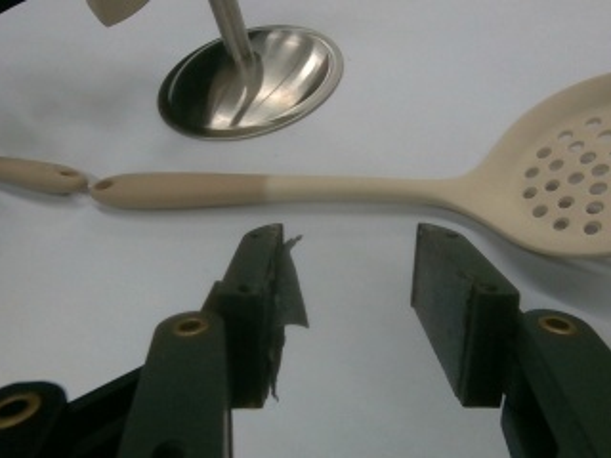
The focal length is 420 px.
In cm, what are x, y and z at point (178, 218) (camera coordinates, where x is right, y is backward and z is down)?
(-7.7, -25.4, -0.6)

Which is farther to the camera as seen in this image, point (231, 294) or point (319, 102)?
point (319, 102)

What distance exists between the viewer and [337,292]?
0.205 meters

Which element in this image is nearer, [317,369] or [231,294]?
[231,294]

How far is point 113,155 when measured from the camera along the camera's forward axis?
30.2 cm

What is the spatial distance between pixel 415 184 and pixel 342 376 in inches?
4.14

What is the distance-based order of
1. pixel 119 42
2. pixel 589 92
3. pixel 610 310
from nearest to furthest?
pixel 610 310, pixel 589 92, pixel 119 42

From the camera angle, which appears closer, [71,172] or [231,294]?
[231,294]

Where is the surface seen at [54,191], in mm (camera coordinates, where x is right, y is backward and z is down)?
(-169, -281, -25)

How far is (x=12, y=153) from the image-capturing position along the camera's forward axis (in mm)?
324

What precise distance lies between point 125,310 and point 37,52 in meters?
0.345

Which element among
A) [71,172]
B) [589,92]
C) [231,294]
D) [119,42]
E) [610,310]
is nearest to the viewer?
[231,294]

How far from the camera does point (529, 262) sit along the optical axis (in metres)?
0.195

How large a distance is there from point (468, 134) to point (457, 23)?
5.08 inches

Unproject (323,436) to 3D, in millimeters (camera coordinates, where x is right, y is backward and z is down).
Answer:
(7, -168, 85)

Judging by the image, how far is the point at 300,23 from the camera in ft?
1.198

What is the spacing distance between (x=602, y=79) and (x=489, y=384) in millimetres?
194

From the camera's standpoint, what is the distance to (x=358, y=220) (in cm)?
22.9

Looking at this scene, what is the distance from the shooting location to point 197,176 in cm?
24.7

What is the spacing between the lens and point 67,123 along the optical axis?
33.7 centimetres

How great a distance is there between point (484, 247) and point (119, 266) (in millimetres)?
200

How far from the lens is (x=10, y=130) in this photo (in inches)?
13.54

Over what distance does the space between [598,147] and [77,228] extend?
294 millimetres
